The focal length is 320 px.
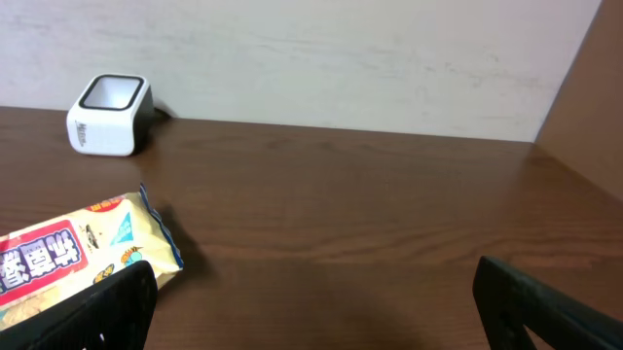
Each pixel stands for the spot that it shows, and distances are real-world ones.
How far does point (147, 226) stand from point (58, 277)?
0.067 metres

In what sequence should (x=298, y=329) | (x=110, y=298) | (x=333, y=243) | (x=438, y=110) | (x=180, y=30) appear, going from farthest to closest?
1. (x=438, y=110)
2. (x=180, y=30)
3. (x=333, y=243)
4. (x=298, y=329)
5. (x=110, y=298)

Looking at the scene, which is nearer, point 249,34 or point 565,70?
point 249,34

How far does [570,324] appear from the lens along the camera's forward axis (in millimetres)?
62

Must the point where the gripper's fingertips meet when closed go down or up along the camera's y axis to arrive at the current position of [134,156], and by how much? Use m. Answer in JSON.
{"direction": "up", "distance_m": 0.061}

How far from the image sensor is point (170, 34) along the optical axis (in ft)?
1.727

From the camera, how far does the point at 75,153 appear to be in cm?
45.5

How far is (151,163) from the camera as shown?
451mm

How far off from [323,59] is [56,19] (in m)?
0.439

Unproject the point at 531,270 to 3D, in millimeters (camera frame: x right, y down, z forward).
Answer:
(247, 108, 347)

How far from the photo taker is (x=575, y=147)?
590 millimetres

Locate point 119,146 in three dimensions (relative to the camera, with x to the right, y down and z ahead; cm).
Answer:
(-27.0, -3.9, 44.8)

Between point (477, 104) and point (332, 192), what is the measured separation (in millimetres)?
398

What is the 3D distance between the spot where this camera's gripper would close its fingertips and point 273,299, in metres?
0.203

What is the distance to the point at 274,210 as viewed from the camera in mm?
390

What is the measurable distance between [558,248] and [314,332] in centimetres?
33.1

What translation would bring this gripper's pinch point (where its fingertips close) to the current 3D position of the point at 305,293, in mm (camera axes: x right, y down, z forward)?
(-3, 75, 195)

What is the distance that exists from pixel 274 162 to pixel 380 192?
0.541 feet

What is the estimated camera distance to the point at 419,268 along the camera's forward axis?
331 millimetres

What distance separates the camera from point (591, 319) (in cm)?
6.0

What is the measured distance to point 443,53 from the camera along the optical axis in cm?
57.6

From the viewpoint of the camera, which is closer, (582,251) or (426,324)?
(426,324)

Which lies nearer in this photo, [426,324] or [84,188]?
[426,324]

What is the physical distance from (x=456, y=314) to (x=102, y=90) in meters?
0.543

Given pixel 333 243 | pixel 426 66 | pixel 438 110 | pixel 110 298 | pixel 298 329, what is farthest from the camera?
pixel 438 110

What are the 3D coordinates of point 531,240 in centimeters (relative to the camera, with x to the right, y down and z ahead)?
(27.9, 8.4, 39.3)

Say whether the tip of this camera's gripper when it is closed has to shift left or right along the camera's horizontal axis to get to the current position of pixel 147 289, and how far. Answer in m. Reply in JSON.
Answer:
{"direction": "left", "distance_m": 0.046}
